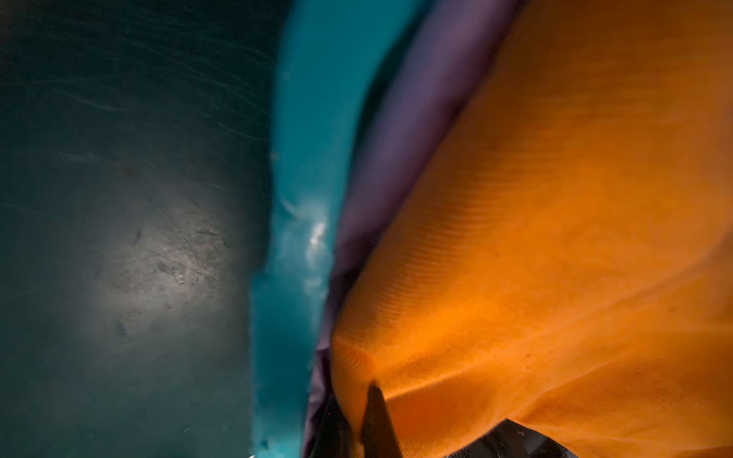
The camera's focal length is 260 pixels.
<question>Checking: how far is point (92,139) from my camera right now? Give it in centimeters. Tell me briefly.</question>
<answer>Maybe 10 cm.</answer>
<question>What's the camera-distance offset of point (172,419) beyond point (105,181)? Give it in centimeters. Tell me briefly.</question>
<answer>Just about 9 cm.</answer>
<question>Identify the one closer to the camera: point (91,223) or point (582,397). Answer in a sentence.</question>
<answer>Point (91,223) is closer to the camera.</answer>
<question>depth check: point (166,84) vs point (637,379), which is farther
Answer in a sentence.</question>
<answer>Point (637,379) is further.</answer>
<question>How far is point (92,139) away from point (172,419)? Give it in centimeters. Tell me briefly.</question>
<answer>20 cm or so.</answer>
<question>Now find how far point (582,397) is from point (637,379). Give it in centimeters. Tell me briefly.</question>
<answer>Around 3 cm.</answer>
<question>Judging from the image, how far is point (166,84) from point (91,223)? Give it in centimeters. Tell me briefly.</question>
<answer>7 cm or so.</answer>
